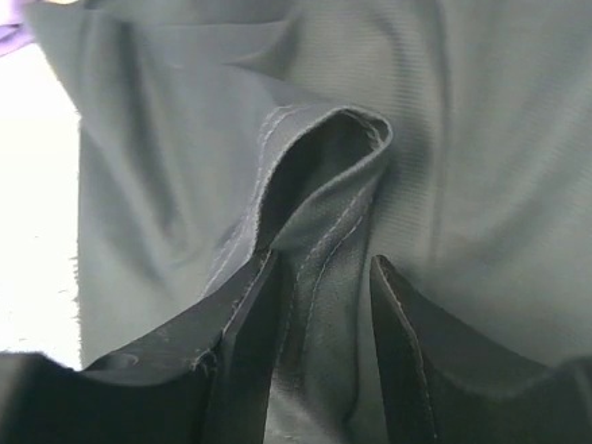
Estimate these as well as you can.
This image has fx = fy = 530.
Give the lateral move that would center the gripper on the grey cloth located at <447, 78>. [m]
Right 0.04 m.
How far ahead of your fingertips is the grey cloth, counting only the way the gripper faces in m?
0.06 m.
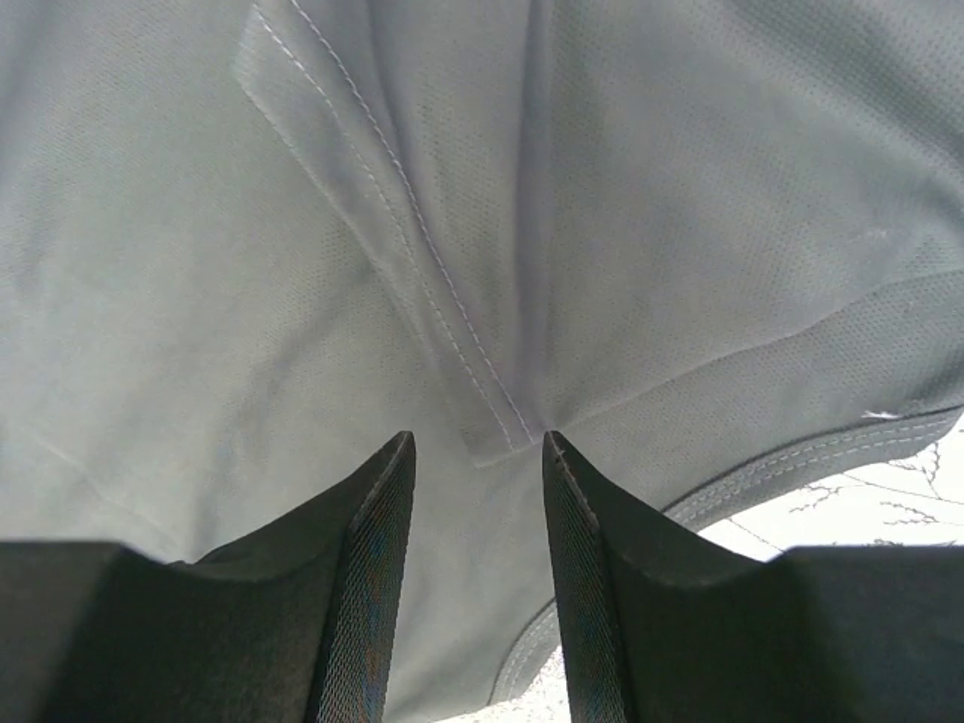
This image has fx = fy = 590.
Give the lateral move that would center the gripper on the grey cloth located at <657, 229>. [m]
Right 0.05 m.
How far ahead of your fingertips is the grey cloth, counting only the way the gripper faces in m?
0.04 m.
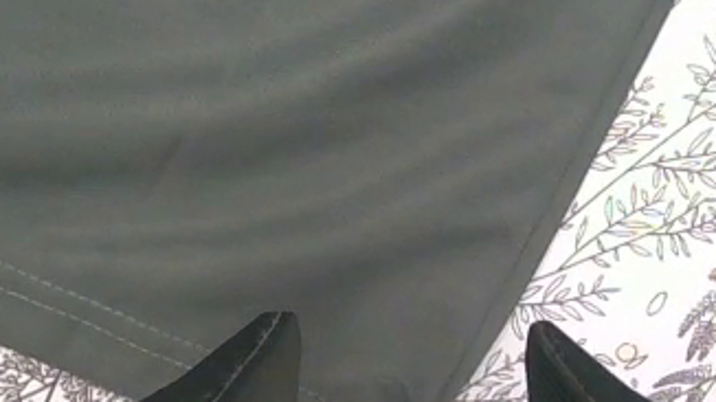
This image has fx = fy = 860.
Give the lateral move that would center the gripper on the grey cloth located at <170, 16>. [m]
Left 0.06 m.
How far ahead of your fingertips is the grey cloth located at <170, 16>, counting only the way the gripper faces in m?
0.10 m.
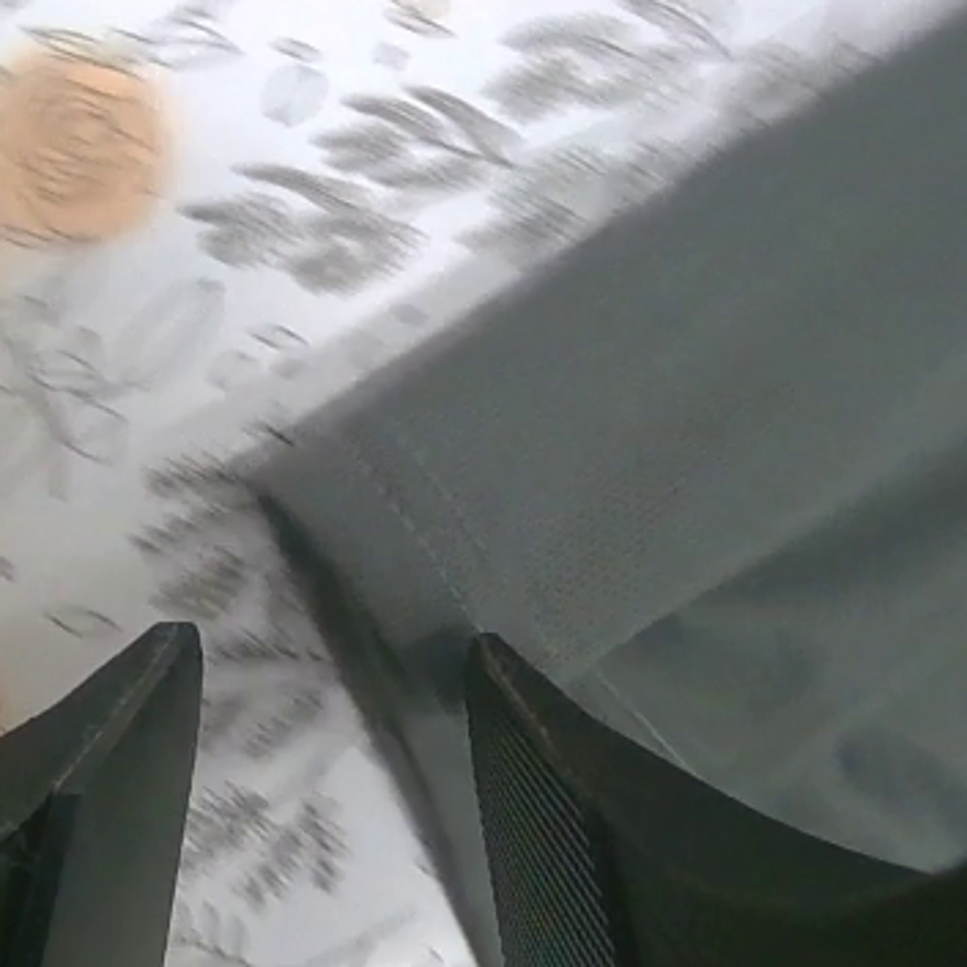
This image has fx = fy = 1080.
Give the lateral move that would center the gripper on the grey cloth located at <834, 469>. [m]
Right 0.08 m.
How far ahead of your fingertips is the grey cloth, counting only the way the gripper faces in m?
0.04 m.
